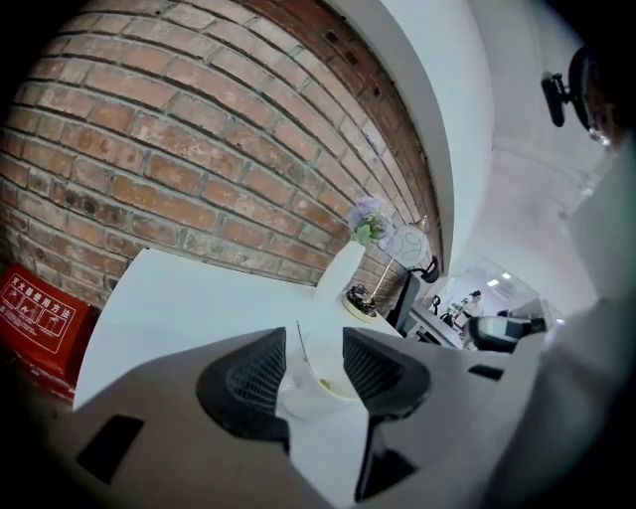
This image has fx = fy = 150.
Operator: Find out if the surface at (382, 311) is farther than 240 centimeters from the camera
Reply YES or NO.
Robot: NO
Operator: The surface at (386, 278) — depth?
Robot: 87.5 centimeters
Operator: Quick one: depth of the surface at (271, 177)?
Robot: 29.2 centimeters
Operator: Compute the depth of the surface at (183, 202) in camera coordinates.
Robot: 22.2 centimeters
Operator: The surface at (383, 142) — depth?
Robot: 38.7 centimeters
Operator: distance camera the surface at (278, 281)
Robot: 42.3 centimeters
